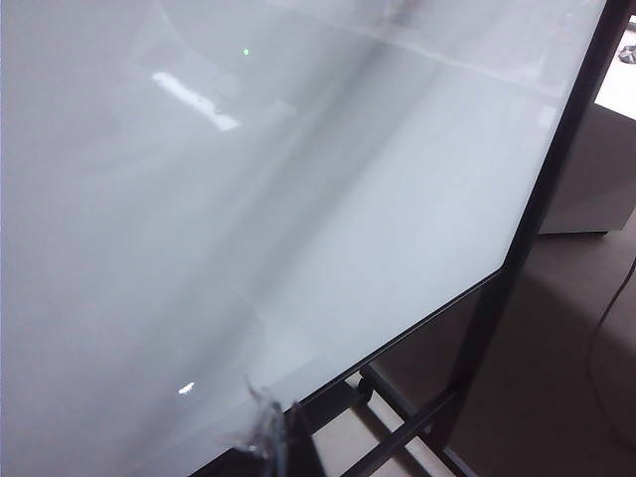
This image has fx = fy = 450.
Q: Find the difference in distance from the camera, the point at <519, 393> versus the point at <338, 131>. Give it in m. No need to be exact. Return JSON.
A: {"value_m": 0.94}
Q: Find the difference in distance from the camera, the pale cabinet at <596, 169> versus the point at <582, 81>. Give it in m. No need to be exact. Return JSON.
A: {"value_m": 1.04}
Q: Find the difference in distance from the camera, the point at <422, 261> versus the point at <36, 305>. Give it in m. No need to be exact. Return JSON.
A: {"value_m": 0.26}
Q: How far off is the point at <519, 393> from the pale cabinet at <596, 169>? Give it in m. No need to be exact. Return JSON.
A: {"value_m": 0.82}
